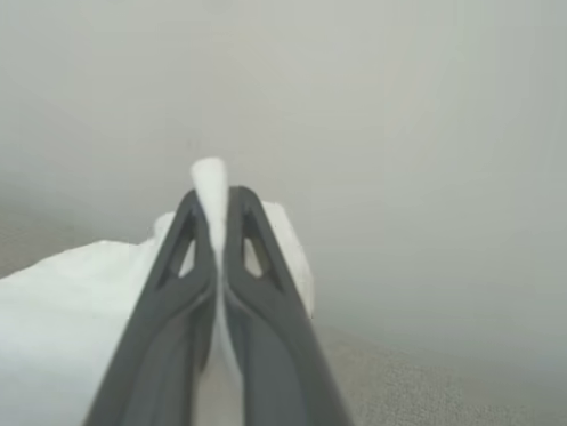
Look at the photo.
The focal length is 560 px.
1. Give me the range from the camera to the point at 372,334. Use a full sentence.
The point at 372,334 appears at a camera distance of 57.8cm.
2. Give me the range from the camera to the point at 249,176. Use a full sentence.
The point at 249,176 appears at a camera distance of 54.1cm.
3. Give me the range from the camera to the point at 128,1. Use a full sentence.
The point at 128,1 appears at a camera distance of 50.1cm.
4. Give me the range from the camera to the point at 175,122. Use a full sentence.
The point at 175,122 appears at a camera distance of 54.8cm.
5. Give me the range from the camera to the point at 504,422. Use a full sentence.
The point at 504,422 appears at a camera distance of 36.3cm.
